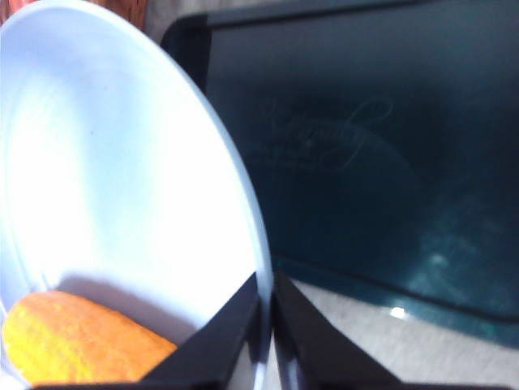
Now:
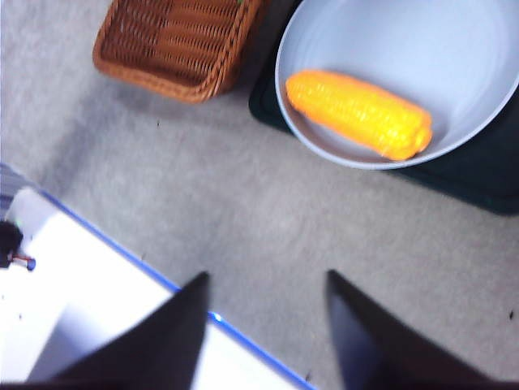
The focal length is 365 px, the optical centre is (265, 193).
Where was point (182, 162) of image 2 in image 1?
hidden
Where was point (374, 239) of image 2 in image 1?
out of view
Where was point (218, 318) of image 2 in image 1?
out of view
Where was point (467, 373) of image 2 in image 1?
on the gripper
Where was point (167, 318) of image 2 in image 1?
on the gripper
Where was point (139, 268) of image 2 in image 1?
out of view
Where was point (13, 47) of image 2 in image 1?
out of view
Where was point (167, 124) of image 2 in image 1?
hidden
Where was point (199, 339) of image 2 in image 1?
on the gripper
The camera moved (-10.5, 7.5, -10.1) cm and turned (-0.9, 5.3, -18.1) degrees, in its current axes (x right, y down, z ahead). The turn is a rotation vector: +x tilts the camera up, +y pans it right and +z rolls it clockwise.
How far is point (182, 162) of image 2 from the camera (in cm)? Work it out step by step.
In image 1: hidden, so can't triangulate
Depth ≈ 41.4 cm
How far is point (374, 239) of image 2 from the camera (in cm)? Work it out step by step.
In image 1: out of view, so can't triangulate
Depth ≈ 30.7 cm
